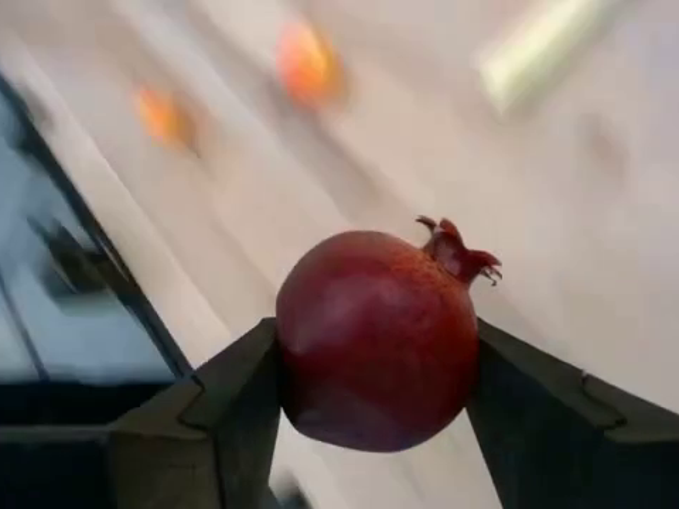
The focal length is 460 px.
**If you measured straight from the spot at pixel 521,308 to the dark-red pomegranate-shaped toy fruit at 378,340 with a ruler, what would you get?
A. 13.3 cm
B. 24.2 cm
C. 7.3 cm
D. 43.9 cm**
A

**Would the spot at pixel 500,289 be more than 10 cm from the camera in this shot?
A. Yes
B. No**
A

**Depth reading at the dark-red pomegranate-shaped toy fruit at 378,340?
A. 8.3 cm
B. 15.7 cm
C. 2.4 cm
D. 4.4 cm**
A

